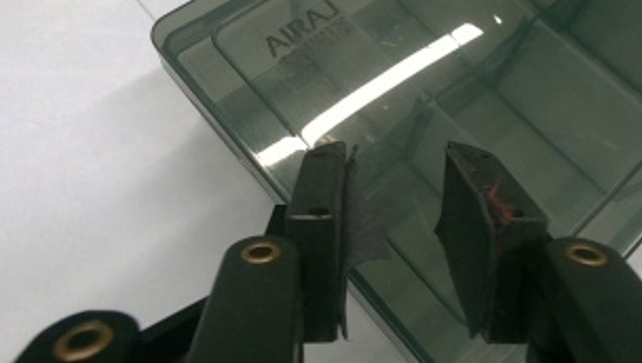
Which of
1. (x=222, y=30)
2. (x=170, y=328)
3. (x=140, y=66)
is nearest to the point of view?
(x=170, y=328)

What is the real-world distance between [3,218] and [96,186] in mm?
31

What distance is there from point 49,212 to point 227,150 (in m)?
0.063

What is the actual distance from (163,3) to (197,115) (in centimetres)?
5.7

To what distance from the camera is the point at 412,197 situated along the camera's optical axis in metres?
0.160

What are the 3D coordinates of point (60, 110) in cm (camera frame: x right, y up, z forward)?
(-9.7, 2.7, 17.6)

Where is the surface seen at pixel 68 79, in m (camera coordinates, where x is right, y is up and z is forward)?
(-0.097, 0.040, 0.181)

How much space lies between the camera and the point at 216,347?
56 millimetres

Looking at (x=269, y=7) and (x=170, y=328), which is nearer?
(x=170, y=328)

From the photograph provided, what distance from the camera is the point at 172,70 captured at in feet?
0.434

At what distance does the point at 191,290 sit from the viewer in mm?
154

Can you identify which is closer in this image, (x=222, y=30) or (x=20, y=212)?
(x=222, y=30)

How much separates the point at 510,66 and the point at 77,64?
16.5 cm

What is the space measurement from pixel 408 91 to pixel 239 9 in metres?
0.056

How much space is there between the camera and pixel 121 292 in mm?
154

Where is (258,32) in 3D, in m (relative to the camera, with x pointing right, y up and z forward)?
(-0.018, 0.044, 0.134)

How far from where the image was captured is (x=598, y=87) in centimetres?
13.7

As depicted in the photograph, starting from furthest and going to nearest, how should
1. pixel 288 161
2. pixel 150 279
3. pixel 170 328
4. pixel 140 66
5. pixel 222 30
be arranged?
pixel 140 66
pixel 150 279
pixel 222 30
pixel 288 161
pixel 170 328

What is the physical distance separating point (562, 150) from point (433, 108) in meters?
0.069

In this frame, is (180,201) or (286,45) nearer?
(286,45)

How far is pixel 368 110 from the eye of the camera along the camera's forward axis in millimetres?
128

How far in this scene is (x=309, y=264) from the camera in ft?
0.258

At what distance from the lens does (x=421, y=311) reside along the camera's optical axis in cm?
14.8
